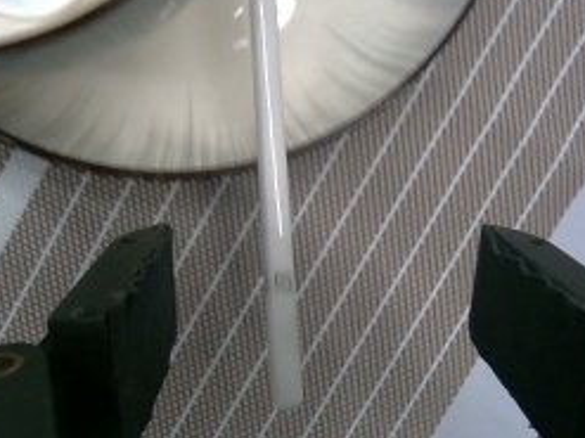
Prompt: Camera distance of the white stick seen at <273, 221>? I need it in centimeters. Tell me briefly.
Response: Close to 12.6 cm.

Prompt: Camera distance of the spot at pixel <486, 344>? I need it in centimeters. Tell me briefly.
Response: Close to 9.6 cm.

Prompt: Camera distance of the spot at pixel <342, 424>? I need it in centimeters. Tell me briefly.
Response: Close to 17.1 cm.

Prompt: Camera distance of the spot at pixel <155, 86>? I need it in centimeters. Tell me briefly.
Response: Close to 15.1 cm.

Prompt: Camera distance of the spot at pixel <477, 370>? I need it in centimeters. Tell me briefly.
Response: Close to 17.3 cm.

